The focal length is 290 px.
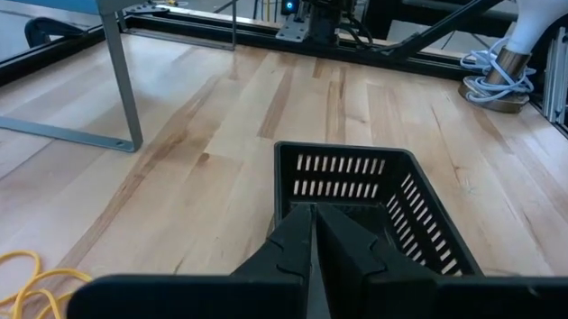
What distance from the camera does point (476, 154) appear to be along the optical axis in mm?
335

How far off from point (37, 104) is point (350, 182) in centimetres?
35.4

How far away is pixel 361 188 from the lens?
0.247 metres

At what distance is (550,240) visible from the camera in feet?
0.800

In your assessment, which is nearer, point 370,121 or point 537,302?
point 537,302

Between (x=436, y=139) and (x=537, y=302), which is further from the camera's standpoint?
(x=436, y=139)

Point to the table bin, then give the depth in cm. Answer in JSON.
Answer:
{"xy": [366, 200], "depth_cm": 24.9}

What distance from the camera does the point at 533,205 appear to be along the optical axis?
0.904ft

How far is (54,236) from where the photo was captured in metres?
0.204

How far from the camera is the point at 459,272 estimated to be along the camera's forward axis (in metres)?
0.161

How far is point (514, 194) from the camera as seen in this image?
286mm

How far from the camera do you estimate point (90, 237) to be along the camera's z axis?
0.206 metres

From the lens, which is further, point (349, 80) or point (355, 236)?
point (349, 80)

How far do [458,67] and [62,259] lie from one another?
600 mm

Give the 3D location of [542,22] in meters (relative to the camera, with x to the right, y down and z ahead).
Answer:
(0.339, -0.181, 0.378)

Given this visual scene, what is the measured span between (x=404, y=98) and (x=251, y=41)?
0.950 ft

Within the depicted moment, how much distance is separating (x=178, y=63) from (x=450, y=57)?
48.5 cm

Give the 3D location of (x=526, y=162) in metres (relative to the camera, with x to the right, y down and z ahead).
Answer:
(0.282, 0.004, 0.331)
